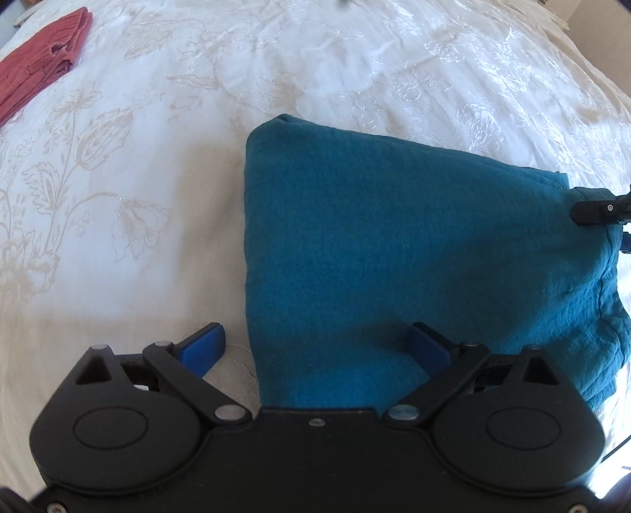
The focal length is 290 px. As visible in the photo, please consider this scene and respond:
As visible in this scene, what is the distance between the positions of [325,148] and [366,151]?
0.023 metres

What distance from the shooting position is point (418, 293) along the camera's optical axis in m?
0.141

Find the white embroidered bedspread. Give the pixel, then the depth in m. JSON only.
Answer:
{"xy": [138, 197], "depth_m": 0.166}

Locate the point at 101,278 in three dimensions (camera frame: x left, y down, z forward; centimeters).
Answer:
(13.7, 1.2, 14.9)

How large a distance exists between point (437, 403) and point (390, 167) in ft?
0.405

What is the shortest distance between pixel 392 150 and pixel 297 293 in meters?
0.094

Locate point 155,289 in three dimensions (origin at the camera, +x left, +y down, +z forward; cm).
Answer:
(9.5, 1.8, 15.4)

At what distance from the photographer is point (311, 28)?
9.47 inches

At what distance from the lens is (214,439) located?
0.169ft

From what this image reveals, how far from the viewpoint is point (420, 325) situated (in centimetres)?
12.5

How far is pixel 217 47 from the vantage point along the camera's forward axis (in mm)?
214

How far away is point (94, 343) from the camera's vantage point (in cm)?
13.8

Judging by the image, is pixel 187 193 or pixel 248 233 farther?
pixel 187 193

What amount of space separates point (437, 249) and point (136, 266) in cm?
17.4

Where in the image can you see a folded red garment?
(40, 83)

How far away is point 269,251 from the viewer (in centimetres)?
14.0

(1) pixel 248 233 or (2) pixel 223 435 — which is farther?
(1) pixel 248 233

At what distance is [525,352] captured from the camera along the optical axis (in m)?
0.079
